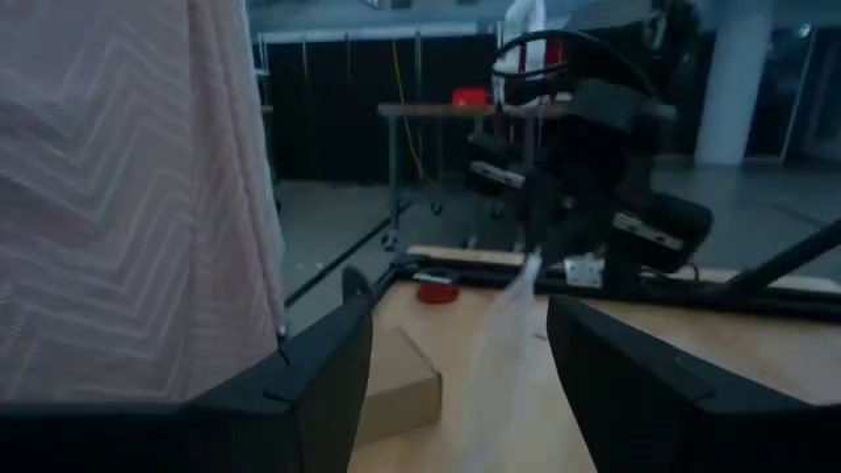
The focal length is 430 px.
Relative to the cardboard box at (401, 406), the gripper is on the right.
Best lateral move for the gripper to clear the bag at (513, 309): left.
